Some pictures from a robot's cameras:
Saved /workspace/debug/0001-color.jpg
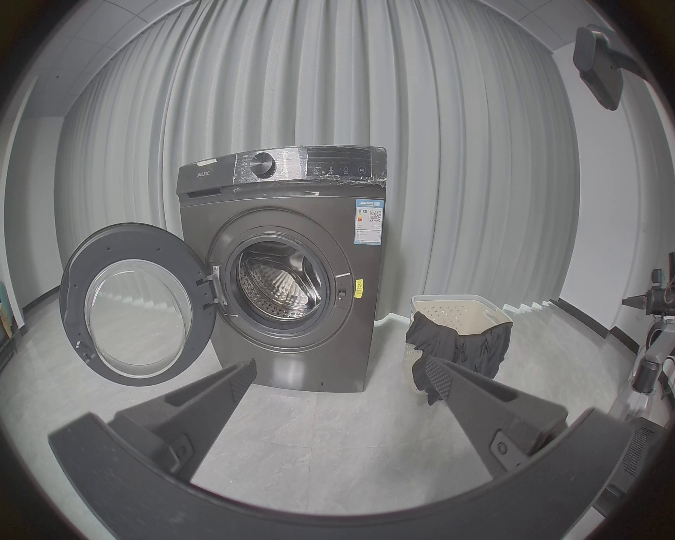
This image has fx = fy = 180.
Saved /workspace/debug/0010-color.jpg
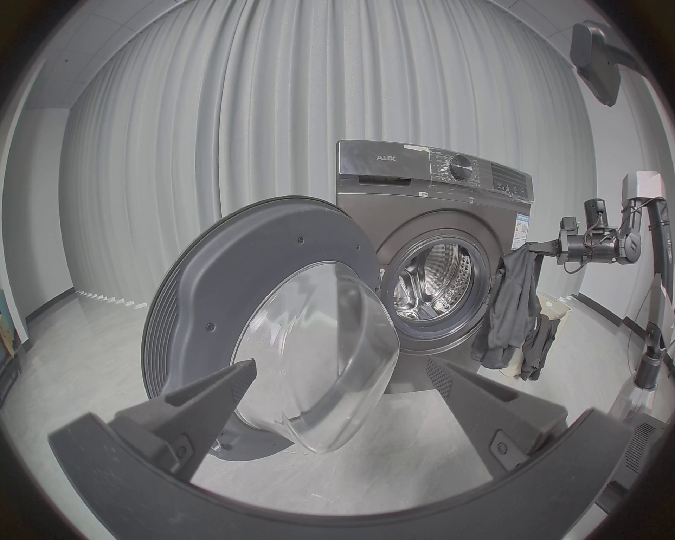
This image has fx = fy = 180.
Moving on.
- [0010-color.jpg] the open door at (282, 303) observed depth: 20.7 centimetres
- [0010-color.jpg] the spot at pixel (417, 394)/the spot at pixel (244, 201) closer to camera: the spot at pixel (417, 394)
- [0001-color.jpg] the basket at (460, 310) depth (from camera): 75.6 centimetres
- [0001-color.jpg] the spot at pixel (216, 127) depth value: 76.0 centimetres
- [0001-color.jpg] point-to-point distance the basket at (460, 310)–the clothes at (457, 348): 33.5 centimetres
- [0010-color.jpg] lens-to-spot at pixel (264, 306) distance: 18.6 centimetres
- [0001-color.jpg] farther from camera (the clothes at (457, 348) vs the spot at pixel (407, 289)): the spot at pixel (407, 289)
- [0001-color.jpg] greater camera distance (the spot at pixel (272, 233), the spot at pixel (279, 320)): the spot at pixel (279, 320)
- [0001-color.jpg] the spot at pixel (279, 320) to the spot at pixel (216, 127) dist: 111.9 centimetres
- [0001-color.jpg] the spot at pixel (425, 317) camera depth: 57.6 centimetres
